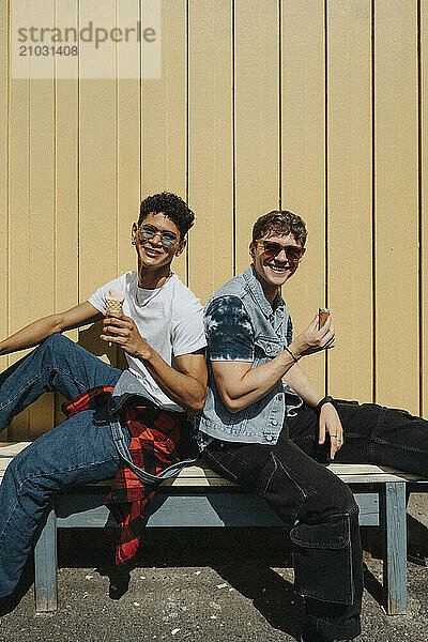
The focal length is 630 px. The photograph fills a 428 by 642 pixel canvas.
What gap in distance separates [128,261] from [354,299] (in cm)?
125

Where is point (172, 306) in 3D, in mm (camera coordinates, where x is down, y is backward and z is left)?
(-62, -2697, 178)

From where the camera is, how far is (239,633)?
8.29ft

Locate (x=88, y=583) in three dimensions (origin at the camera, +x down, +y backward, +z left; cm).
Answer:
(124, -295, 59)

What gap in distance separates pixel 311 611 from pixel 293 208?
2.01 m

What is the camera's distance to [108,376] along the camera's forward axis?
3.00 meters

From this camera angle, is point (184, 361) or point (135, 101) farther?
point (135, 101)

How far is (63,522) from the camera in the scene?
2.74 m

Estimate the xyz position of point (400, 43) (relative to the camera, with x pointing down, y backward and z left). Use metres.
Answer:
(-1.52, -3.41, -1.02)

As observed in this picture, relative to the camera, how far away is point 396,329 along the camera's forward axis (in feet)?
11.3

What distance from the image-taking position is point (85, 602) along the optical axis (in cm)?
277

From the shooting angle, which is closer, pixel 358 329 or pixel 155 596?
pixel 155 596

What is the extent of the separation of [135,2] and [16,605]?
3.03 metres

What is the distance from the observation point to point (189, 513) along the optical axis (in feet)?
9.00

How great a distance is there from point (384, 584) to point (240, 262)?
1.73 m

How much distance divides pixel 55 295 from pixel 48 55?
129 centimetres

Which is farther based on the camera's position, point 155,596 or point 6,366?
point 6,366

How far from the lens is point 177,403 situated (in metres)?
2.57

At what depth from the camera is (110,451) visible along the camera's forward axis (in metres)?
2.57

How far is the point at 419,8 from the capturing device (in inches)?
135

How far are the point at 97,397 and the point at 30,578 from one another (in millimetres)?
969
